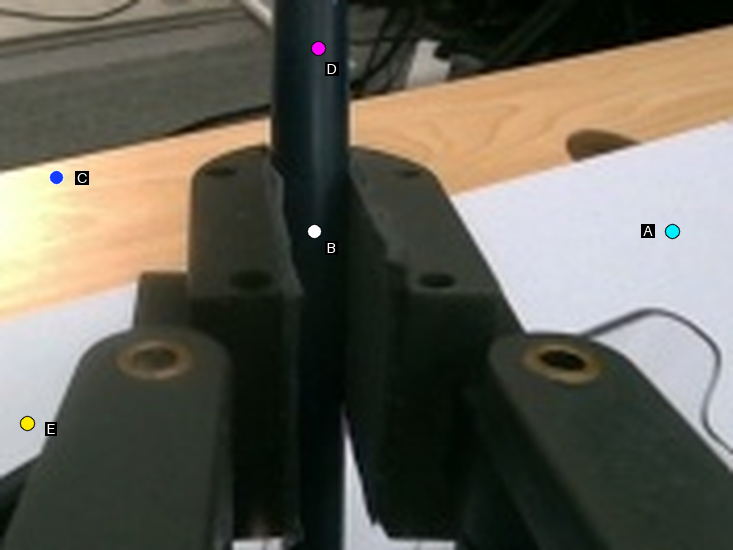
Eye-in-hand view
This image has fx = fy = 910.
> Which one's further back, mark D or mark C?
mark C
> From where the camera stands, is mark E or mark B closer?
mark B
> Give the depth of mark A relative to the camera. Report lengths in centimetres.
38.8 cm
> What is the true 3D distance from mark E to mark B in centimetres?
17.0 cm
